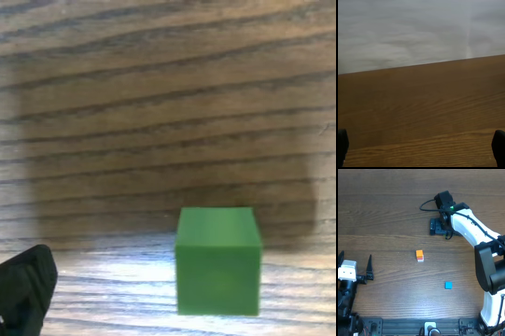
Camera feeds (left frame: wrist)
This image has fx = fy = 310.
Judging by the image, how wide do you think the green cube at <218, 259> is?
25 millimeters
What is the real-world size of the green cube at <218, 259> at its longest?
35 millimeters
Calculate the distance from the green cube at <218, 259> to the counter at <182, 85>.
58 millimeters
